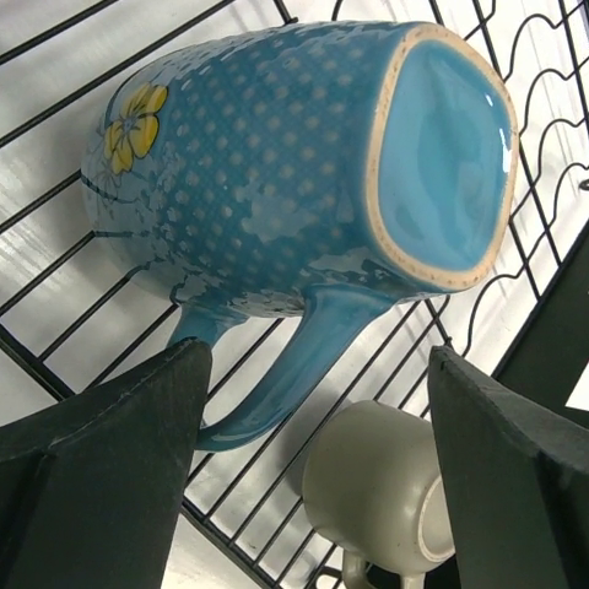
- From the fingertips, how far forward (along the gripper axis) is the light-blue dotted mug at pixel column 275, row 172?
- 0.3 inches
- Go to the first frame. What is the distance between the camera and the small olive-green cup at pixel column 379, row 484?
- 8.1 inches
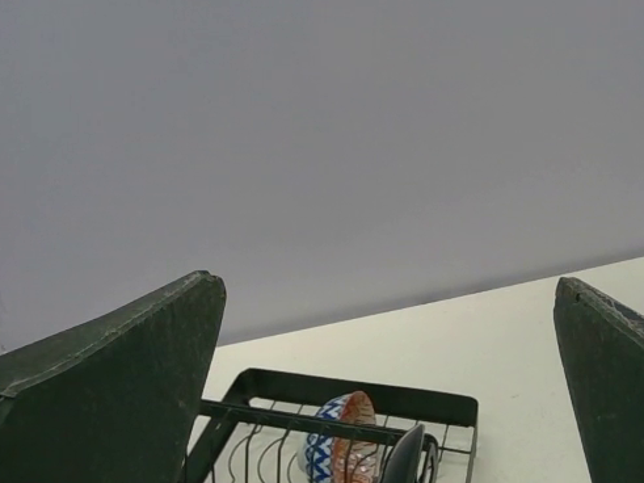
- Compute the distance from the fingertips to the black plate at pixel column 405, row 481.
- 6.1 inches
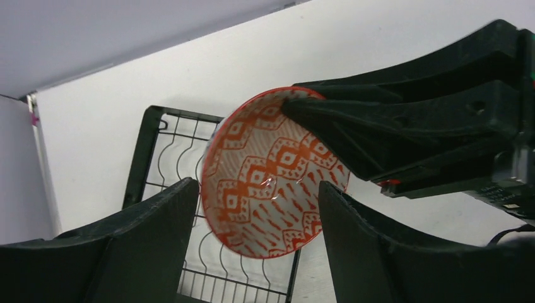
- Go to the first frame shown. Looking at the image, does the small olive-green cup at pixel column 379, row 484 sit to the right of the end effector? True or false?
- True
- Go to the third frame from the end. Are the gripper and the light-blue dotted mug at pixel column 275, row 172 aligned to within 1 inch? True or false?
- False
